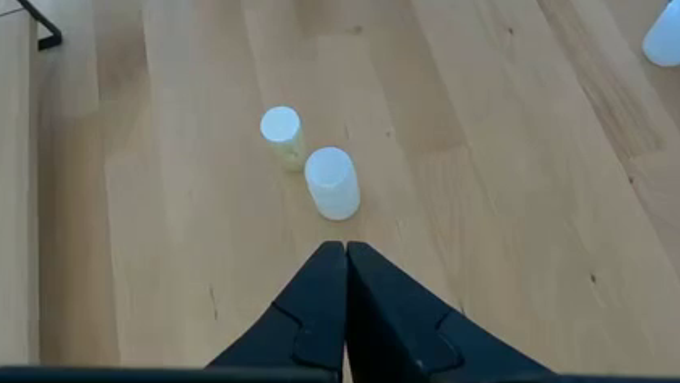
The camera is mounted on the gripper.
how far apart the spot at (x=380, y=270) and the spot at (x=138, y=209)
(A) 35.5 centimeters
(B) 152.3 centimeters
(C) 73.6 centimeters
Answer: A
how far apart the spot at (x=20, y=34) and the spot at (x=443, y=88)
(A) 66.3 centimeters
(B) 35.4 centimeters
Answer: B
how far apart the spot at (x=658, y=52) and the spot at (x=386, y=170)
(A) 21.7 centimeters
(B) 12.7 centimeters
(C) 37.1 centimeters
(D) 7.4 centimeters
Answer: A
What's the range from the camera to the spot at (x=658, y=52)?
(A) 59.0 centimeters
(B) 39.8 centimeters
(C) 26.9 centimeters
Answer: B
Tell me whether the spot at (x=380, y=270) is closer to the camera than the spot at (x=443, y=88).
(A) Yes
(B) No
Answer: A
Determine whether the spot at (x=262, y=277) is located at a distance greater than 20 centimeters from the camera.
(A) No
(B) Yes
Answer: B
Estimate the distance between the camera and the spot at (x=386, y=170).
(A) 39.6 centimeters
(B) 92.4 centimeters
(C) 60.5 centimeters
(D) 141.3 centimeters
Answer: A
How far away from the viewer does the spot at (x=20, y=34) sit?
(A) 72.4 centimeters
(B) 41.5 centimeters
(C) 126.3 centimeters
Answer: B
